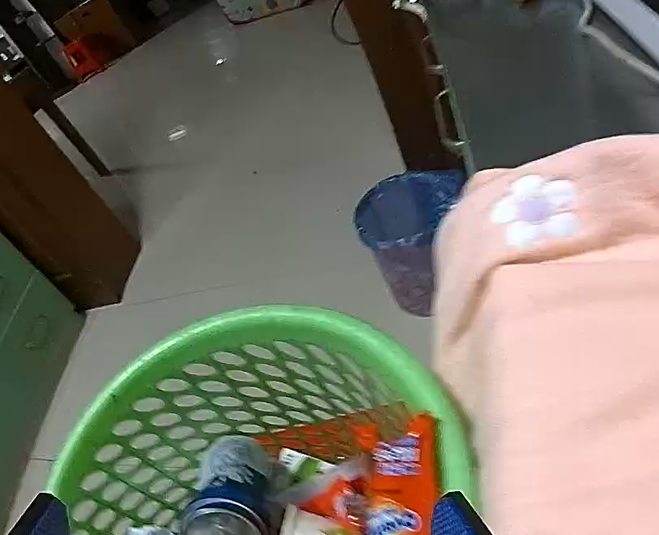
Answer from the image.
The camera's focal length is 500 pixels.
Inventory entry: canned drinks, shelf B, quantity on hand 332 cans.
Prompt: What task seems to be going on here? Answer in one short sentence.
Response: Items such as a can and packets seem to be being put into or taken out of a basket.

Prompt: Measure how much further back the wrapper located at (394,502) is relative to pixel (534,409).
Response: 0.04 m more distance.

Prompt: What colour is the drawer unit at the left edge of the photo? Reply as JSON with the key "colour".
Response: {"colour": "green"}

Prompt: How much farther from the camera is pixel (95,63) than pixel (656,457)?
Response: I'd say 4.05 m.

Prompt: distance the wrapper located at (394,502) and pixel (95,63)
Response: Estimated: 5.03 m.

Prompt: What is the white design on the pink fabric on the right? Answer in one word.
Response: Flower

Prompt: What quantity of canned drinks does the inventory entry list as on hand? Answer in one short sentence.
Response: The entry lists 332 cans on hand.

Prompt: If you measured from the camera, would pixel (406,312) or pixel (175,187) be closer?
Response: Pretty sure it's pixel (406,312).

